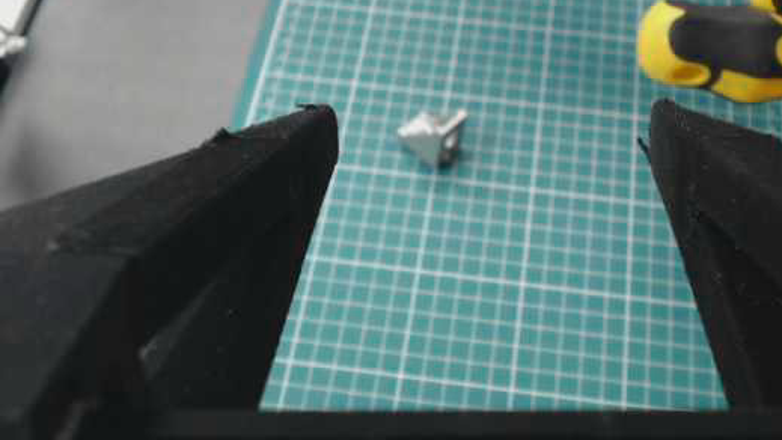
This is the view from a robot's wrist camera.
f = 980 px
Input: I need the width of the loose brachet. Answer in a sentence.
Output: A gripper closing on the loose brachet needs an opening of about 3.0 centimeters.
Input: the depth at the loose brachet? Answer in a sentence.
Output: The picture puts the loose brachet at a depth of 45.7 centimeters.
